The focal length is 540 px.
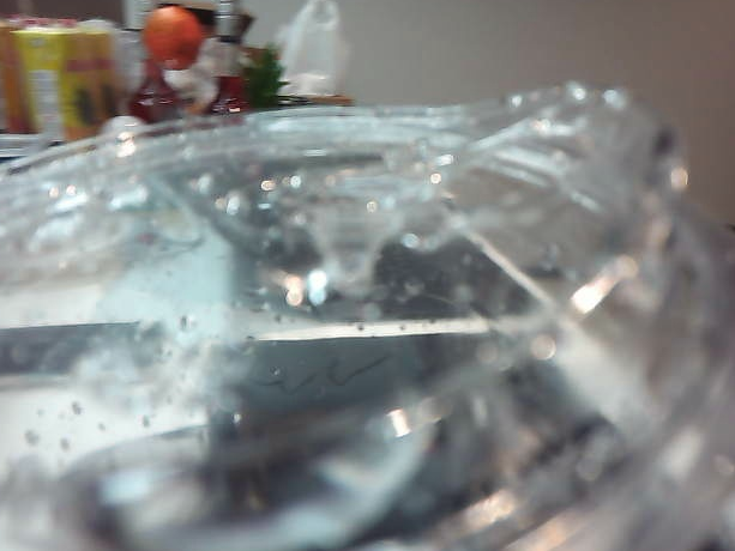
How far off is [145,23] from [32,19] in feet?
0.63

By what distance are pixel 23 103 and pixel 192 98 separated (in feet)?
0.69

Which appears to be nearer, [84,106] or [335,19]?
[84,106]

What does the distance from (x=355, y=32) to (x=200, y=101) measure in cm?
95.3

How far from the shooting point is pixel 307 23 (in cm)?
146.7

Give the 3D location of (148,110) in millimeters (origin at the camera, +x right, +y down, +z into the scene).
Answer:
(-315, -237, 792)

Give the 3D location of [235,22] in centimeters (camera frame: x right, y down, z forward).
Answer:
(-16.7, -32.1, 69.9)

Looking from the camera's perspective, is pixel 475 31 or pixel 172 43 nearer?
pixel 172 43

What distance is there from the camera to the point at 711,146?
5.916ft

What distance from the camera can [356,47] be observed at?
5.257 feet

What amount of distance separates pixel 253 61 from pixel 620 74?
4.372ft

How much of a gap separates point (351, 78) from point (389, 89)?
12.0 cm

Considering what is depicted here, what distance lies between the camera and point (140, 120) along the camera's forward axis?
0.73 m

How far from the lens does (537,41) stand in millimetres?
1671

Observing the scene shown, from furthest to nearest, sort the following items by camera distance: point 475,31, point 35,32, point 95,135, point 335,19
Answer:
point 475,31 > point 335,19 > point 95,135 > point 35,32

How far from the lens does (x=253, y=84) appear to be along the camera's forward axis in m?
0.83

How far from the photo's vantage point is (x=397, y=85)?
5.497ft

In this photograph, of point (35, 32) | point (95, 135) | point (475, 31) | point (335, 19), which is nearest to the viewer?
point (35, 32)

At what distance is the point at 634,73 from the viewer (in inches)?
67.21

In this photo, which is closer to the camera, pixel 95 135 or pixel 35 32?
pixel 35 32

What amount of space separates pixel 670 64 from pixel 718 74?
169mm

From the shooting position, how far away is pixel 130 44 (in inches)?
32.55

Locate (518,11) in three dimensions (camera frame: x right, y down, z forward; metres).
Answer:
(0.451, -0.789, 1.637)
